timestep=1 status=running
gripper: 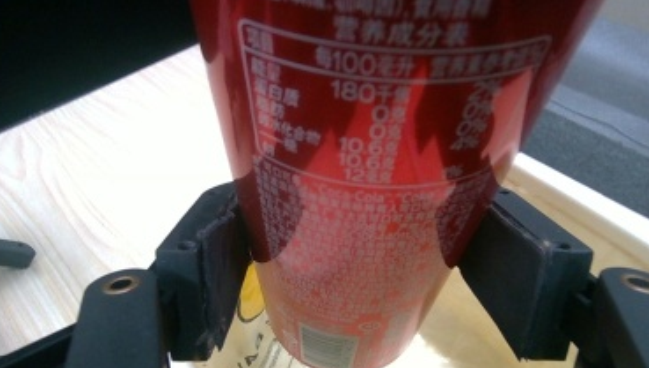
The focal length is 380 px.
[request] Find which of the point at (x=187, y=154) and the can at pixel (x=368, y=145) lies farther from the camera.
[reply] The point at (x=187, y=154)
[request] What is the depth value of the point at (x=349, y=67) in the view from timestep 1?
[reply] Approx. 4.3 cm
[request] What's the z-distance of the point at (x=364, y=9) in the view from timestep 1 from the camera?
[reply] Approx. 3.9 cm
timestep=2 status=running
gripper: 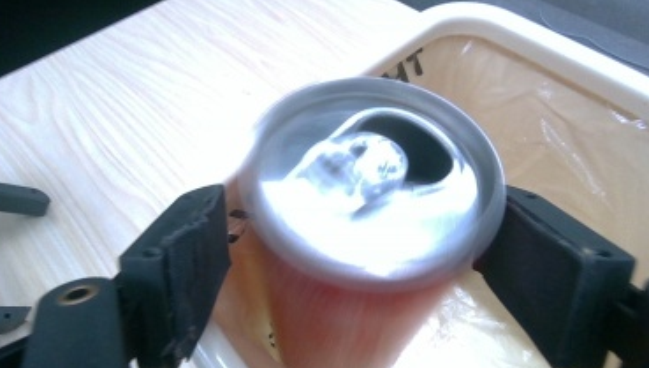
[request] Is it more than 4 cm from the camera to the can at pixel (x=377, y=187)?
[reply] Yes
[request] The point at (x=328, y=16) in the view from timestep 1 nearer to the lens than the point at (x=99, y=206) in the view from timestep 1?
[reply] Yes
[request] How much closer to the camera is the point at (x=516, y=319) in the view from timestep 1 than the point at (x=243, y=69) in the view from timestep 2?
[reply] 28.0 cm
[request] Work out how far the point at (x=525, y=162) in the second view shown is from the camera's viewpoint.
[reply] Approx. 17.6 cm
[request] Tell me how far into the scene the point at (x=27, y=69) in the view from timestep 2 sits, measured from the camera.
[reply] Approx. 36.8 cm
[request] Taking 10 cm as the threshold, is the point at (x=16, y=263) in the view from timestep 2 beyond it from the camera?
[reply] Yes
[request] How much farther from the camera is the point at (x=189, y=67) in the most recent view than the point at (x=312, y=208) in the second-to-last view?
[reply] 30.0 cm
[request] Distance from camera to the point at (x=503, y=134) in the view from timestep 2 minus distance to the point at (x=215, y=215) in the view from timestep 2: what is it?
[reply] Approx. 9.0 cm
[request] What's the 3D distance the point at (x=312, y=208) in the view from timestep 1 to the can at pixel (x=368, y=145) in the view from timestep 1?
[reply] Approx. 1.6 cm
